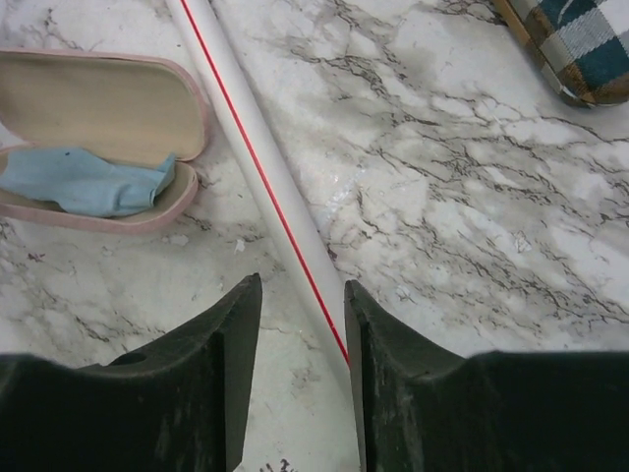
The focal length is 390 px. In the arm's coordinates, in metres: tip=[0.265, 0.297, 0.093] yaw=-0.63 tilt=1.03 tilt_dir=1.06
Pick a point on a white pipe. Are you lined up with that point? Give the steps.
White pipe: pixel (315, 279)
Where the gripper would land if lowered straight down: (325, 291)
Offset right in the image ~ -0.005 m
Offset up in the image ~ 0.006 m
Image right, in the arm's axes = (cos(yaw), sin(yaw)) = (cos(-0.63), sin(-0.63)) = (0.808, -0.589)
Image up, in the arm's axes = (-sin(yaw), cos(yaw)) = (0.589, 0.808)
Move = offset right * image right + offset up * image up = -0.005 * (0.808, -0.589) + 0.006 * (0.589, 0.808) = (-0.001, 0.008) m
Goal = tip + move = (0.265, 0.297) + (-0.001, 0.008) = (0.264, 0.305) m
Distance to move = sqrt((-0.001)**2 + 0.008**2) = 0.008 m
Lined up (within 0.02 m)? 0.008 < 0.02, so yes
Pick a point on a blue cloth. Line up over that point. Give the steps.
Blue cloth: pixel (88, 186)
Where the gripper would land if lowered straight down: (325, 291)
Offset right in the image ~ -0.139 m
Offset up in the image ~ 0.063 m
Image right, in the arm's axes = (cos(yaw), sin(yaw)) = (cos(-0.63), sin(-0.63)) = (0.808, -0.589)
Image up, in the arm's axes = (-sin(yaw), cos(yaw)) = (0.589, 0.808)
Move = offset right * image right + offset up * image up = -0.139 * (0.808, -0.589) + 0.063 * (0.589, 0.808) = (-0.075, 0.133) m
Goal = tip + move = (0.265, 0.297) + (-0.075, 0.133) = (0.190, 0.430) m
Distance to move = sqrt((-0.075)**2 + 0.133**2) = 0.153 m
Already lined up (within 0.02 m)? 0.153 >= 0.02, so no
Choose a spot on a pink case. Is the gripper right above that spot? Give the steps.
Pink case: pixel (132, 108)
Where the gripper would land if lowered straight down: (325, 291)
Offset right in the image ~ -0.133 m
Offset up in the image ~ 0.123 m
Image right, in the arm's axes = (cos(yaw), sin(yaw)) = (cos(-0.63), sin(-0.63)) = (0.808, -0.589)
Image up, in the arm's axes = (-sin(yaw), cos(yaw)) = (0.589, 0.808)
Move = offset right * image right + offset up * image up = -0.133 * (0.808, -0.589) + 0.123 * (0.589, 0.808) = (-0.035, 0.178) m
Goal = tip + move = (0.265, 0.297) + (-0.035, 0.178) = (0.230, 0.475) m
Distance to move = sqrt((-0.035)**2 + 0.178**2) = 0.181 m
Lined up (within 0.02 m)? 0.181 >= 0.02, so no
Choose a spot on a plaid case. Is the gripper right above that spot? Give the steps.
Plaid case: pixel (575, 39)
Where the gripper would land if lowered straight down: (325, 291)
Offset right in the image ~ 0.123 m
Offset up in the image ~ 0.116 m
Image right, in the arm's axes = (cos(yaw), sin(yaw)) = (cos(-0.63), sin(-0.63)) = (0.808, -0.589)
Image up, in the arm's axes = (-sin(yaw), cos(yaw)) = (0.589, 0.808)
Move = offset right * image right + offset up * image up = 0.123 * (0.808, -0.589) + 0.116 * (0.589, 0.808) = (0.168, 0.021) m
Goal = tip + move = (0.265, 0.297) + (0.168, 0.021) = (0.433, 0.318) m
Distance to move = sqrt(0.168**2 + 0.021**2) = 0.169 m
Lined up (within 0.02 m)? 0.169 >= 0.02, so no
